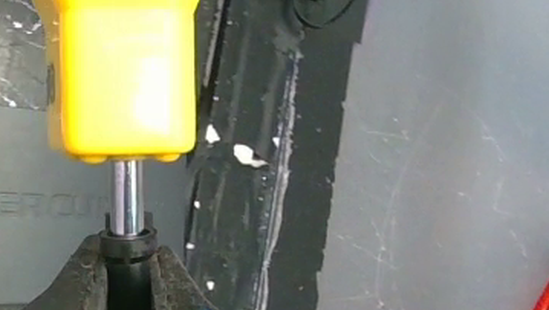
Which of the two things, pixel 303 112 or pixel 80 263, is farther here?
pixel 303 112

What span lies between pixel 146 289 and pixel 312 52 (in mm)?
397

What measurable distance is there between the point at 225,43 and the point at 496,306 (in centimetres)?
36.9

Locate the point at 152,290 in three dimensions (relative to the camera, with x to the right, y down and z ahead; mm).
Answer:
(-21, 23, 111)

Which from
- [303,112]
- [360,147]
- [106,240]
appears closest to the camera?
[106,240]

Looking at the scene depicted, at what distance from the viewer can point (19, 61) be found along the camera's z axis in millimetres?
343

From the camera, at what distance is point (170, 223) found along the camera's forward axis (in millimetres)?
372

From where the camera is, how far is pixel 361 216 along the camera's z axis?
0.526 metres

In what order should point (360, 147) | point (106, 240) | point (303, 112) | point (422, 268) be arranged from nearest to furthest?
point (106, 240) < point (303, 112) < point (360, 147) < point (422, 268)

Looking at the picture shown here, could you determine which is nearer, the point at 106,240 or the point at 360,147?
the point at 106,240

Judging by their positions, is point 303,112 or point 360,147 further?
point 360,147

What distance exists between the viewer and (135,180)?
0.116 meters

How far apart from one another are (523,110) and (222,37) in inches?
14.63

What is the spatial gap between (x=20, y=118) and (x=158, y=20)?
235 millimetres

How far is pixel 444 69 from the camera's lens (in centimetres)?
61.4

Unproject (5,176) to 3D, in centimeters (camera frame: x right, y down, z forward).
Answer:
(-13.2, 1.0, 30.8)

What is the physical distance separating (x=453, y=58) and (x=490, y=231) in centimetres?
16.0

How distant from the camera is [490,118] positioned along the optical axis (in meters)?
0.657

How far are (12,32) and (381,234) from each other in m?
0.324

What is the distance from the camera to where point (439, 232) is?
59.3 cm

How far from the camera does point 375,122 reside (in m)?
0.545

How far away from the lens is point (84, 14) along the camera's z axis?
0.339 ft

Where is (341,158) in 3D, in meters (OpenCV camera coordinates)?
(0.047, 0.003, 0.513)
